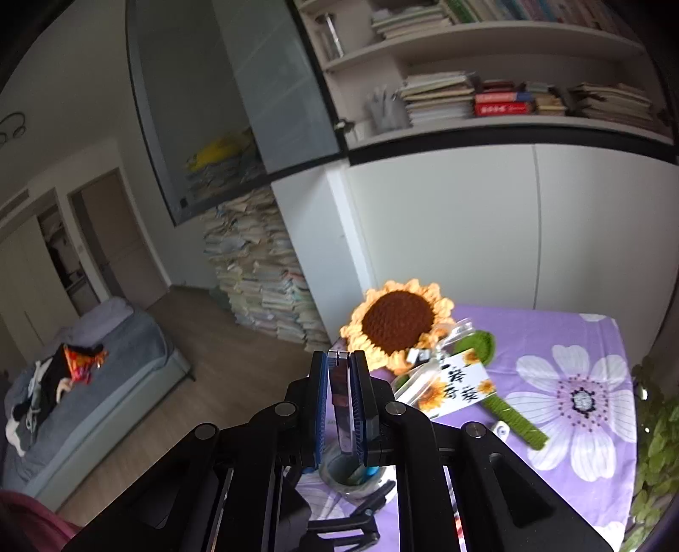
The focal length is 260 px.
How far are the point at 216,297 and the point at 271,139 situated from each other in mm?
1736

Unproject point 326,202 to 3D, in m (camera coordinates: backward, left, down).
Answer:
(-0.713, 0.030, -0.249)

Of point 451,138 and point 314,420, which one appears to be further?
point 451,138

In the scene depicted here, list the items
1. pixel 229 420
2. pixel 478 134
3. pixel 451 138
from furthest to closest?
pixel 229 420 > pixel 451 138 > pixel 478 134

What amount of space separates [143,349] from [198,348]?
57.9 centimetres

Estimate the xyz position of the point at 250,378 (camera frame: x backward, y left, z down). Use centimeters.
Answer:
(-125.9, 45.3, 46.3)

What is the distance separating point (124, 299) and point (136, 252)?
1719 mm

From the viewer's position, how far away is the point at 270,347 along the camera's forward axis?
1.452 meters

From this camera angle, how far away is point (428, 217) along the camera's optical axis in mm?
642

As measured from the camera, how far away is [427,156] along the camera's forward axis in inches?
21.65

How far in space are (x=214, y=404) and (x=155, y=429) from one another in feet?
1.398

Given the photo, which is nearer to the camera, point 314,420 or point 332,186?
point 314,420

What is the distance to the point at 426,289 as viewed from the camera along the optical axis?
48.9cm

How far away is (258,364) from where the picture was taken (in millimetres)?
1350

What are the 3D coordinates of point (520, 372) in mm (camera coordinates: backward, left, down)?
(-319, -284, 127)

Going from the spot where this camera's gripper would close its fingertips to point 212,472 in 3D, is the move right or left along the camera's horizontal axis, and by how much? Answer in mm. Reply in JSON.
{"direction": "left", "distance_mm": 35}

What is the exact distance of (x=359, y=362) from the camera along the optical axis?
0.105 meters

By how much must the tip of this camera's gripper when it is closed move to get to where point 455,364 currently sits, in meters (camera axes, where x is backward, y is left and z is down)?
(-0.218, -0.173, 0.072)

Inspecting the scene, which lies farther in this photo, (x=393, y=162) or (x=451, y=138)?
(x=393, y=162)

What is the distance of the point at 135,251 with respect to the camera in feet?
9.308

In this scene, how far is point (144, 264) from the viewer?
2959 mm

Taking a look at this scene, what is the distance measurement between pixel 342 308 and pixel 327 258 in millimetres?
198

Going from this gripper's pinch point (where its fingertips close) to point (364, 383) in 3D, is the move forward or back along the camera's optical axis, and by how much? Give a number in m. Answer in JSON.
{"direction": "back", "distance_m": 0.038}

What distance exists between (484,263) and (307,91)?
666 millimetres

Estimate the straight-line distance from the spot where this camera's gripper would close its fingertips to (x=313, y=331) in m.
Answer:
1.137

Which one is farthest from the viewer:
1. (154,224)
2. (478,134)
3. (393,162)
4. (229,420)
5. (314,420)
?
(154,224)

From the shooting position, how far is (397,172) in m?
0.617
